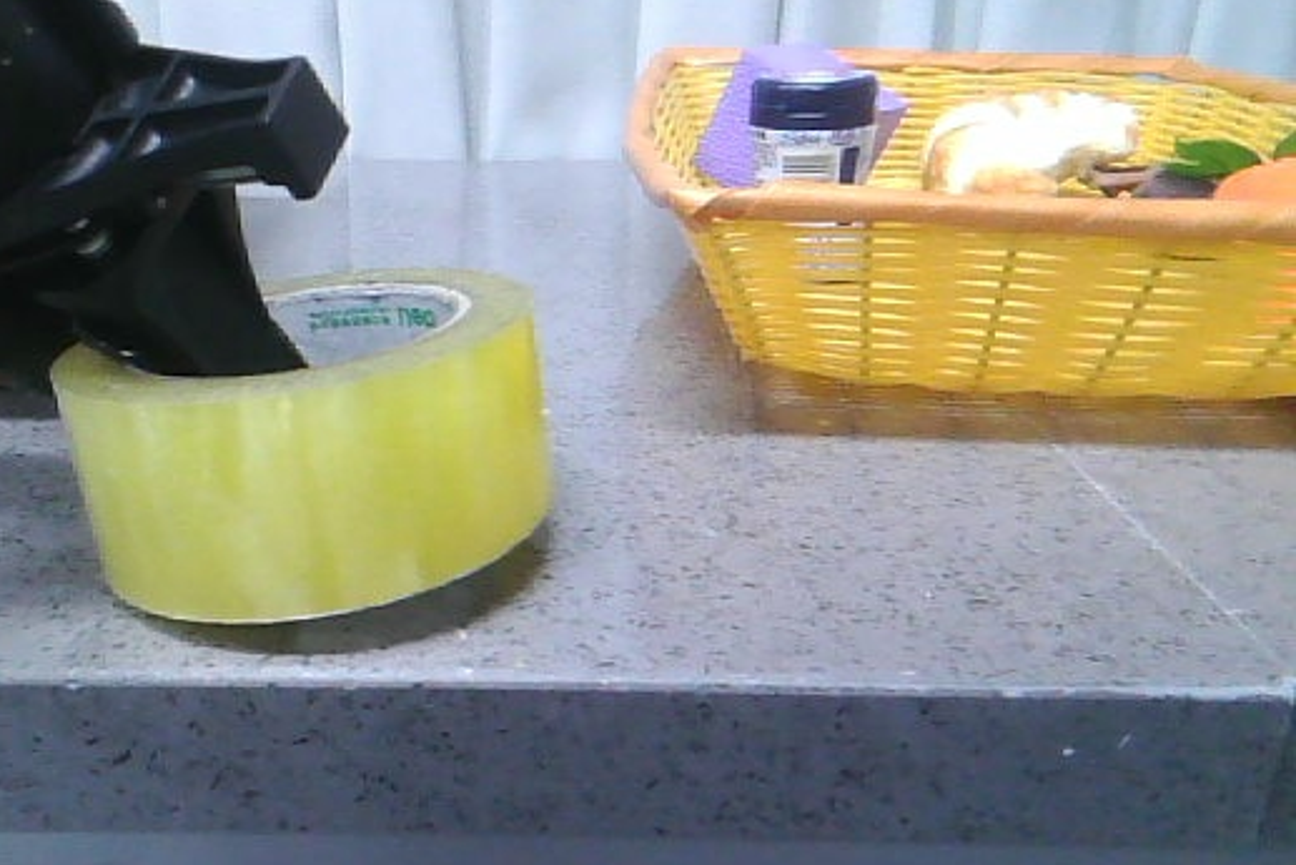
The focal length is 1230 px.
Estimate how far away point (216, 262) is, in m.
0.296
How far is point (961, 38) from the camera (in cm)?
83.5
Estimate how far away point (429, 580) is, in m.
0.261
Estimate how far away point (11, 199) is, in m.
0.246
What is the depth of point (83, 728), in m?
0.257
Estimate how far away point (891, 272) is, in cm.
34.5
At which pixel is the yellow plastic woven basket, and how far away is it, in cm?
(906, 284), 34.7 cm
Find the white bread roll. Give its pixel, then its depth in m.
(1011, 144), 0.581 m
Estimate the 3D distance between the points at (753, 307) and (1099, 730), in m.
0.159
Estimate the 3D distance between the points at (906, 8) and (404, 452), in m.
0.712
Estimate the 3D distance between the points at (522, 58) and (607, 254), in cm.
14.8
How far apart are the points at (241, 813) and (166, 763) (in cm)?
2.0
